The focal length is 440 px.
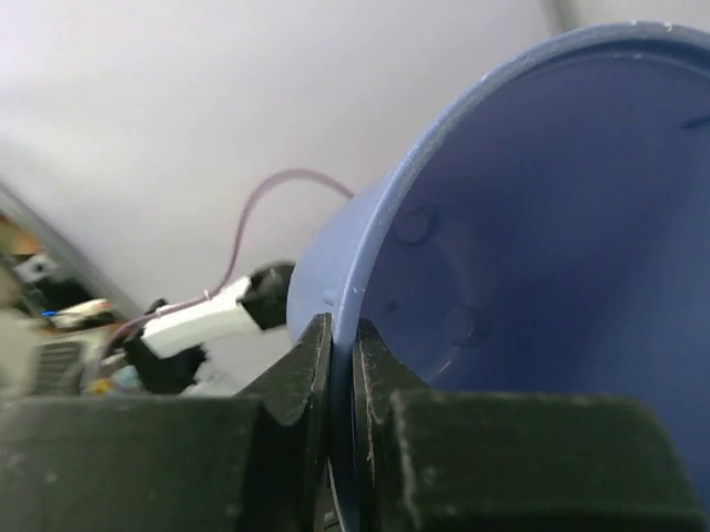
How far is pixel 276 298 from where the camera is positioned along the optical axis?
525 millimetres

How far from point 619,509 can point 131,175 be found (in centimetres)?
92.9

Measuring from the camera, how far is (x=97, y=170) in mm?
817

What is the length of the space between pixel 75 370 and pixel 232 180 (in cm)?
47.8

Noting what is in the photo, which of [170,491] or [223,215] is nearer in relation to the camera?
[170,491]

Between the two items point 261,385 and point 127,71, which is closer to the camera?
point 261,385

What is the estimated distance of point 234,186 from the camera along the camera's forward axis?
0.847m

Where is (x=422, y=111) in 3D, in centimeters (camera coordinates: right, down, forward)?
(13.4, -29.4, 80.0)

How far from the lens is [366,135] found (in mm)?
814

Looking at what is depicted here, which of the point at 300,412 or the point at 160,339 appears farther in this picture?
the point at 160,339

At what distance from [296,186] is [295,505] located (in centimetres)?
81.8

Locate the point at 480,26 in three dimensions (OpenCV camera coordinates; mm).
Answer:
(225, -419, 737)

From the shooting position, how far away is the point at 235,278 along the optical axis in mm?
938

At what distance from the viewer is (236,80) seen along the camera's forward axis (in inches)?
29.80

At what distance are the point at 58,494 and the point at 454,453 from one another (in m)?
0.028

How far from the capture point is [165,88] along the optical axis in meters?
0.757

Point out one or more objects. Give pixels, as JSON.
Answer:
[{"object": "blue wall", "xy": [521, 222]}]

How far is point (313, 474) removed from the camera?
0.072m
